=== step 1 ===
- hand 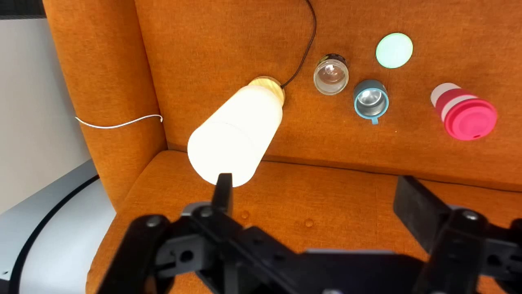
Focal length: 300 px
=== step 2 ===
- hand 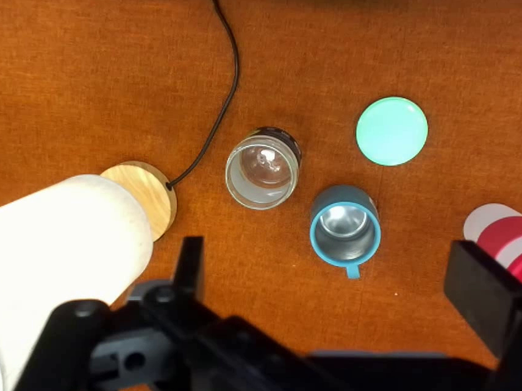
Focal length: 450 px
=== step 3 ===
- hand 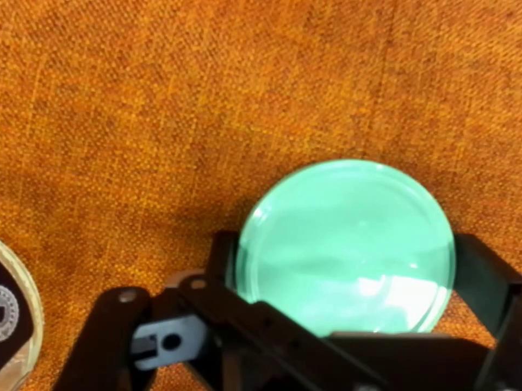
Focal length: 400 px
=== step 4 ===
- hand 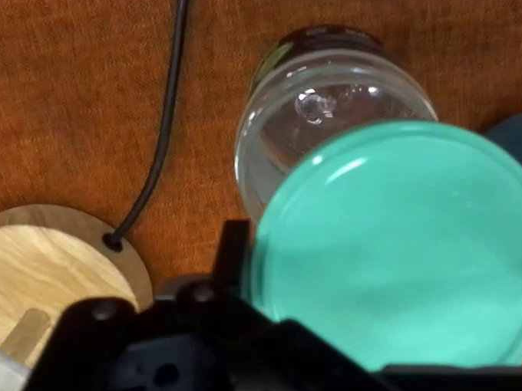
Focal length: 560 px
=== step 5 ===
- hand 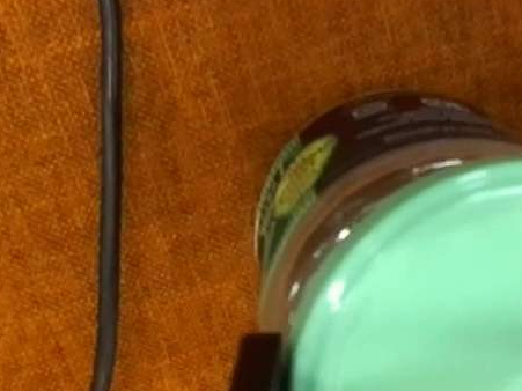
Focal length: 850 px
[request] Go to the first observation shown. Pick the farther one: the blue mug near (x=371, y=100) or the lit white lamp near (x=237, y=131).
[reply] The blue mug
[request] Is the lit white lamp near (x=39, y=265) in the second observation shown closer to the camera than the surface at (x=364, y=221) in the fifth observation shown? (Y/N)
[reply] N
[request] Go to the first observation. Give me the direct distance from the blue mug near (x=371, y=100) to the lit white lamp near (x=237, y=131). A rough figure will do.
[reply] 42 cm
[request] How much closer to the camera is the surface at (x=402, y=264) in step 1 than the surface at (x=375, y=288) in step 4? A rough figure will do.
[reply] 6 cm
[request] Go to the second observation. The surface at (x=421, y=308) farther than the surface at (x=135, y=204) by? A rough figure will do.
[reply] 13 cm
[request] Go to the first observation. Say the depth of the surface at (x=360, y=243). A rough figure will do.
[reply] 79 cm
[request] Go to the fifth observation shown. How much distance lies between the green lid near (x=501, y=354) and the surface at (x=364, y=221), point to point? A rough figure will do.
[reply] 3 cm
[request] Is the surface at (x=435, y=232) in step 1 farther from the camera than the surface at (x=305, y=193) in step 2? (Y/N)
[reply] N
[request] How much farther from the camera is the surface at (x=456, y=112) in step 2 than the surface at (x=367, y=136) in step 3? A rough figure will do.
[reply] 41 cm
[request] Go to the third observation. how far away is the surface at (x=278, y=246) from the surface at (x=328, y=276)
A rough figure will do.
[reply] 2 cm
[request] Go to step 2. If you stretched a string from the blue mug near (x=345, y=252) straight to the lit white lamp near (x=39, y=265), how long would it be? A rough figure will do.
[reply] 35 cm
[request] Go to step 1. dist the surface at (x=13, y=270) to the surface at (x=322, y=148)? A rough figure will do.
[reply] 118 cm
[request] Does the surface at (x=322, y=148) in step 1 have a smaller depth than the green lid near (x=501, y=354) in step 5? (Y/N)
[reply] N
